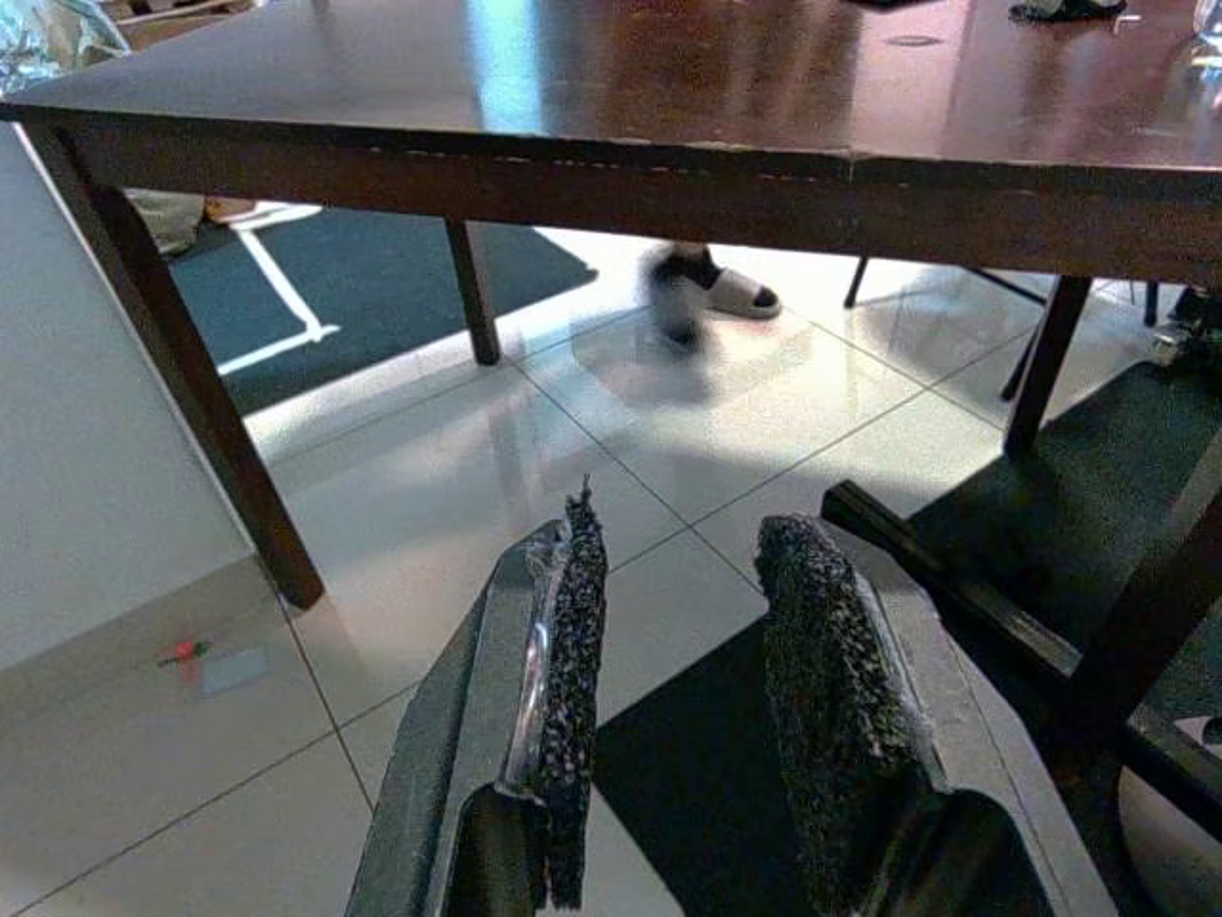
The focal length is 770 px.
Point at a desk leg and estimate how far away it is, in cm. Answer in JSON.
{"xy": [111, 228], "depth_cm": 71.7}
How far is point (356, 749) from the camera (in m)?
0.894
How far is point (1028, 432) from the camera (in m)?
1.117
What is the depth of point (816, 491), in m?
1.122
